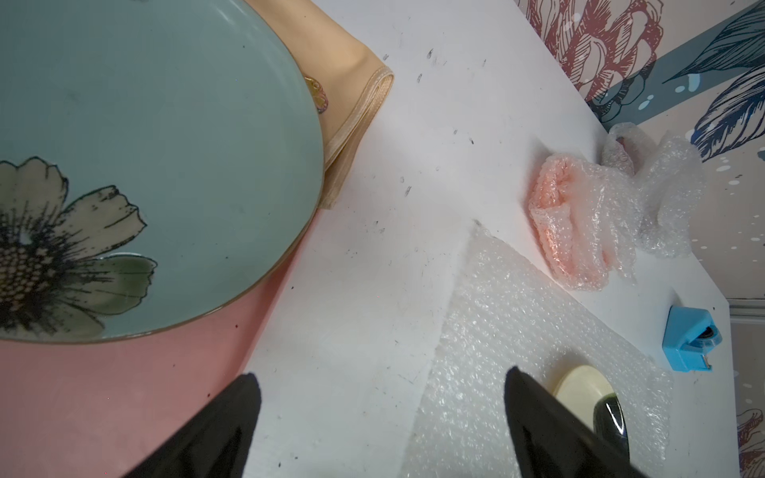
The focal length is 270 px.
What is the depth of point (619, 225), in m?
0.320
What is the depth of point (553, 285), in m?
0.314
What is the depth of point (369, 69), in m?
0.207
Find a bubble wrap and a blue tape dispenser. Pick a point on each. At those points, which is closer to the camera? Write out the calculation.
Bubble wrap: at (585, 211), depth ≈ 28.4 cm
Blue tape dispenser: at (691, 334), depth ≈ 42.3 cm
Depths: 28.4 < 42.3
Closer: bubble wrap
